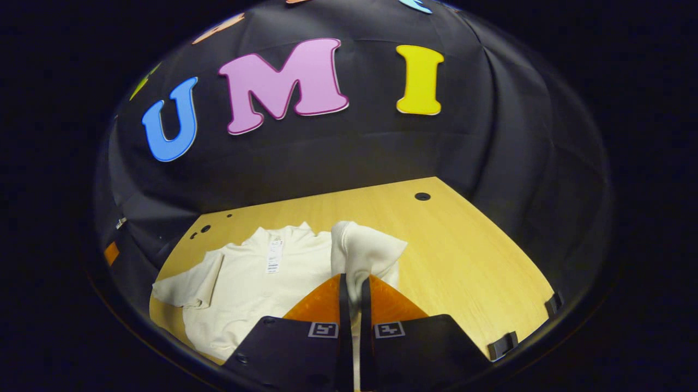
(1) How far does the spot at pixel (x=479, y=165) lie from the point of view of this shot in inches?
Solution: 23.3
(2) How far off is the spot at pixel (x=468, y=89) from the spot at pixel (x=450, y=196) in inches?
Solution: 19.7
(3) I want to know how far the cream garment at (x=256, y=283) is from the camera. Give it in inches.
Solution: 11.9
